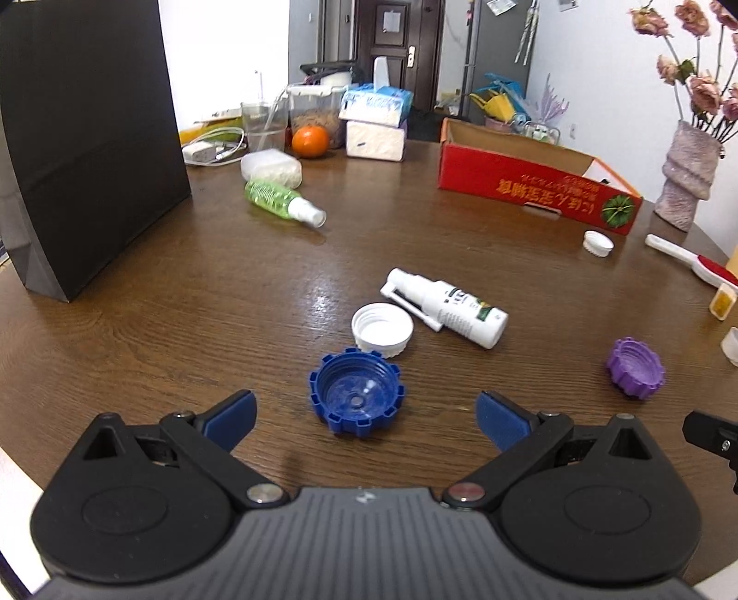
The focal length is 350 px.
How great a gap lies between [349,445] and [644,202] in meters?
0.87

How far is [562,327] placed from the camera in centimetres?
26.2

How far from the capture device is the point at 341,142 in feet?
1.95

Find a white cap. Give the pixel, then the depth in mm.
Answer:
(382,329), 234 mm

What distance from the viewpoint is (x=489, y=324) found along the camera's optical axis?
8.88 inches

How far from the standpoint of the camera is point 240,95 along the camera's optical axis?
234.8 cm

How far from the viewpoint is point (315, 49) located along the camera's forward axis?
264.1cm

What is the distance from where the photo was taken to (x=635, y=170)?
99.4 centimetres

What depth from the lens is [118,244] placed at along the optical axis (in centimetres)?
31.4

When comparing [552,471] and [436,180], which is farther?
[436,180]

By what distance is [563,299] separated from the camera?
0.958ft

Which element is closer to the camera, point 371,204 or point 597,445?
point 597,445

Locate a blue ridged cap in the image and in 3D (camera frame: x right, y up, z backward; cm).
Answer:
(355, 392), at (-0.7, -5.1, -20.5)

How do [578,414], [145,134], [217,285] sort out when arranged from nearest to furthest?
[578,414], [217,285], [145,134]

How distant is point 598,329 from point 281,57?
2854 mm

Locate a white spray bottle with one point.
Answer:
[445, 306]

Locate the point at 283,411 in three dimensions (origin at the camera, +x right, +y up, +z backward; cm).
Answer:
(-5.0, -6.2, -19.6)

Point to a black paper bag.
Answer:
[87, 138]

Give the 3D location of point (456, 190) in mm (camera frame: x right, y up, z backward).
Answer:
(126, 167, -461)

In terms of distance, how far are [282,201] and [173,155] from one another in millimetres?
189

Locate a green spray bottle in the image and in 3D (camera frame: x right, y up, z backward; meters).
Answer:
(281, 201), at (-0.094, 0.116, -0.358)

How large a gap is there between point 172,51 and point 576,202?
3377mm
